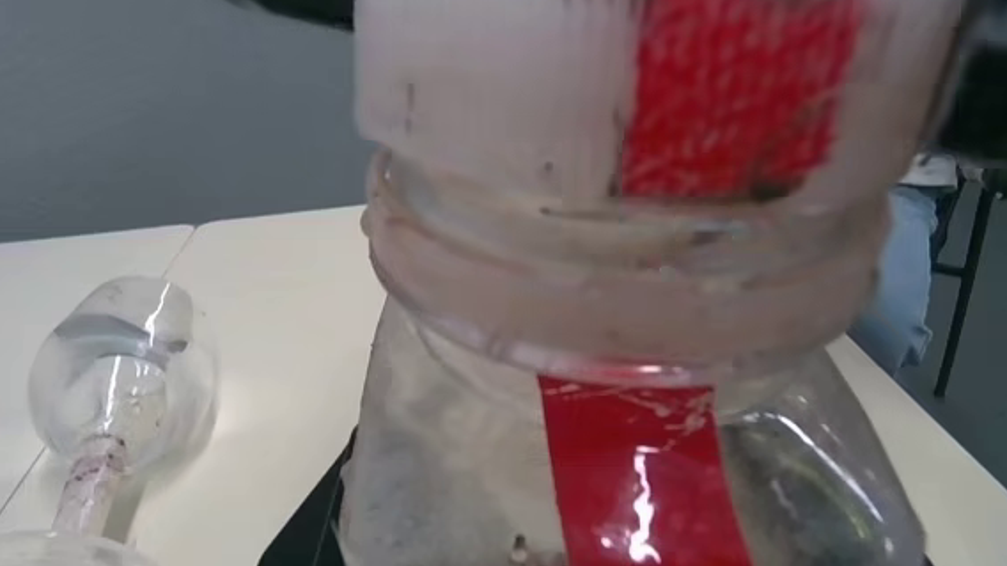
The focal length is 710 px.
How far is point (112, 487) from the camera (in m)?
0.265
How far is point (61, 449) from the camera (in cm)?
27.6
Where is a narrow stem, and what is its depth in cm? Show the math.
Pixel: (98, 472)
Endpoints: (69, 477), (114, 494)
Size in the image = sqrt((114 - 69)^2 + (494 - 477)^2) = 48 px
Real size: about 1.7 cm
Depth = focal length * real size / size in the image = 710 * 1.7 / 48 = 25.1 cm
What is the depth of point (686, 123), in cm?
7.7
